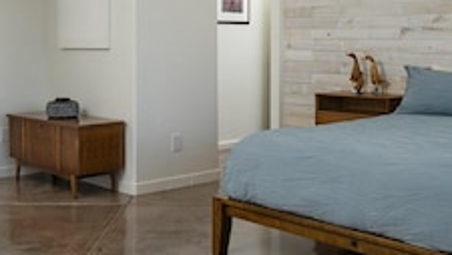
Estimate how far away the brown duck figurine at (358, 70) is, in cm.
541.8
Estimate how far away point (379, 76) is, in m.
5.449
